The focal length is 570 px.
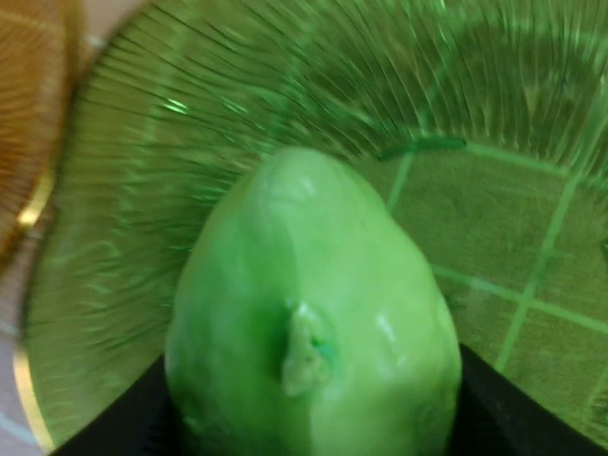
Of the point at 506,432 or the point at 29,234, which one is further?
the point at 29,234

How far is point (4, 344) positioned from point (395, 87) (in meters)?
0.180

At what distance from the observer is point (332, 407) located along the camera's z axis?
7.9cm

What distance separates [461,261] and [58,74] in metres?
0.165

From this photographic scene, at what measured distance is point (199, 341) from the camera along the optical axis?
0.265 ft

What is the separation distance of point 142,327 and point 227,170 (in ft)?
0.212

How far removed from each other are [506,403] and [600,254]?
0.354ft

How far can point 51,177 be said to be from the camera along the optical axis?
223mm

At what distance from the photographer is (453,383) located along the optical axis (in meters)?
0.092

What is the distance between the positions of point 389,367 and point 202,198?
5.37 inches

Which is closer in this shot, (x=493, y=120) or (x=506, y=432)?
(x=506, y=432)

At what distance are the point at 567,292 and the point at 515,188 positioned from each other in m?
0.036

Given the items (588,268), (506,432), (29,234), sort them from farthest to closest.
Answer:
(29,234) > (588,268) > (506,432)

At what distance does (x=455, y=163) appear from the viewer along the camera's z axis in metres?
0.191

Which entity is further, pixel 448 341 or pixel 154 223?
pixel 154 223

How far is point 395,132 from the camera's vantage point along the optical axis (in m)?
0.196

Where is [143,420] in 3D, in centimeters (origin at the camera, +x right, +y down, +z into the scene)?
(-2.4, 2.9, 8.5)

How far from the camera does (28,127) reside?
22.5cm

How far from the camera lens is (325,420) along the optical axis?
79 mm

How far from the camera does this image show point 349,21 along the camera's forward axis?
0.196 metres

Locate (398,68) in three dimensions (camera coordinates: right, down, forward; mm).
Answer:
(31, -53, 194)

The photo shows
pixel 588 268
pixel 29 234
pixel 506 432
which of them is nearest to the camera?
pixel 506 432

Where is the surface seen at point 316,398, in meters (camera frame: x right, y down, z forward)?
(0.002, 0.023, 0.078)
